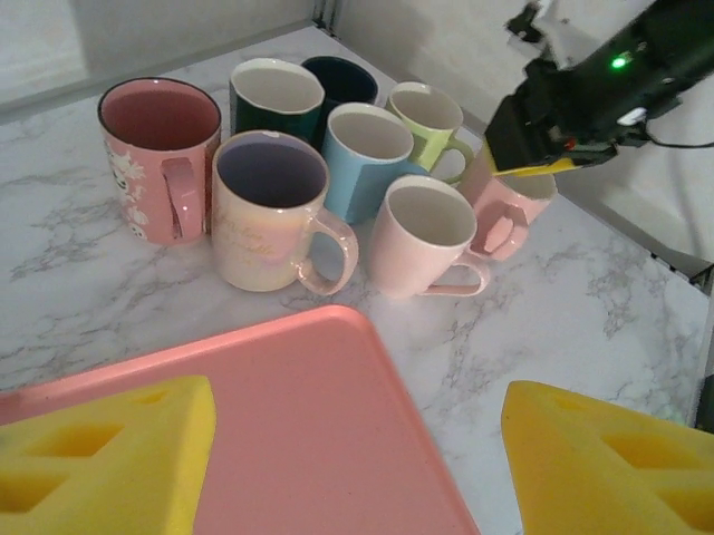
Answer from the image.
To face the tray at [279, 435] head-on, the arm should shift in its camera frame down.
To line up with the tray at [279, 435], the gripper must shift left.
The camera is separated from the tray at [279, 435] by 32.6 centimetres.
